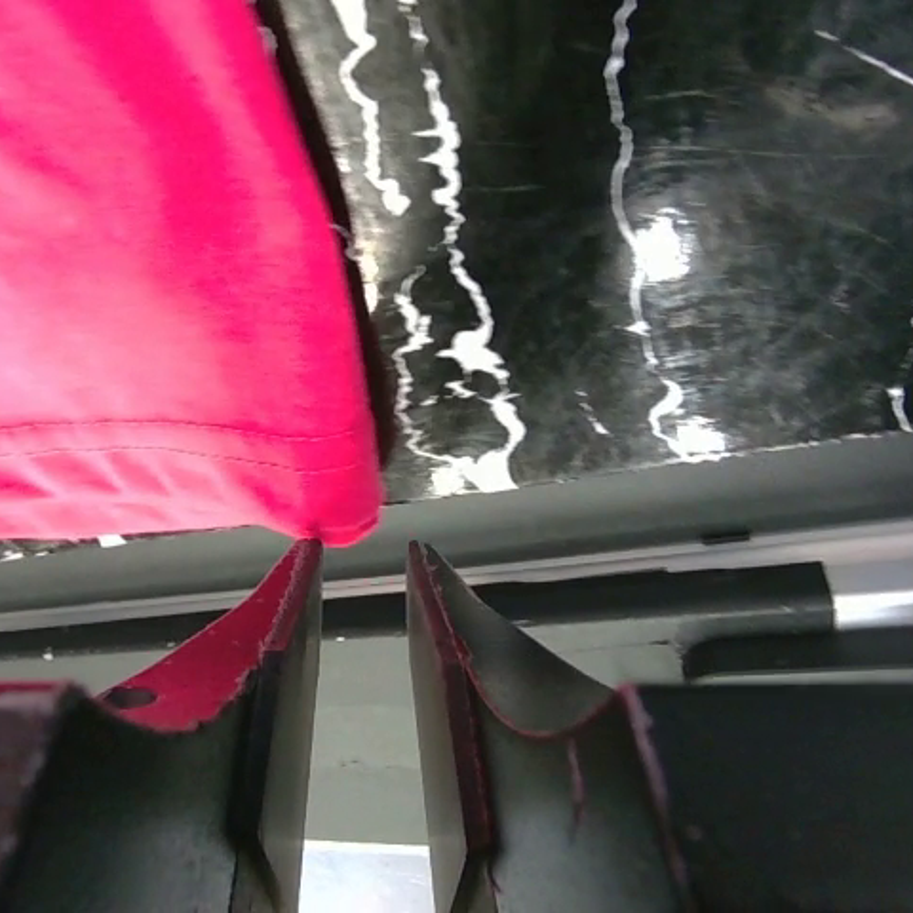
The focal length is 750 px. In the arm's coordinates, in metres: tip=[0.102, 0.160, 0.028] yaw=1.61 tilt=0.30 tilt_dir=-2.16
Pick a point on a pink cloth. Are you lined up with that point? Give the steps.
Pink cloth: pixel (52, 309)
Spot straight below the gripper: (377, 518)
Offset right in the image ≈ -0.065 m
Offset up in the image ≈ 0.042 m
Image right, in the arm's axes = (cos(yaw), sin(yaw)) = (cos(1.61), sin(1.61)) = (-0.039, 0.999)
Image up, in the arm's axes = (-sin(yaw), cos(yaw)) = (-0.999, -0.039)
Move = offset right × image right + offset up × image up = -0.065 × (-0.039, 0.999) + 0.042 × (-0.999, -0.039) = (-0.039, -0.067) m
New position = tip + move = (0.102, 0.160) + (-0.039, -0.067) = (0.063, 0.093) m
Distance to move = √((-0.039)² + (-0.067)²) = 0.078 m
Lined up (within 0.02 m)? 0.078 ≥ 0.02, so no
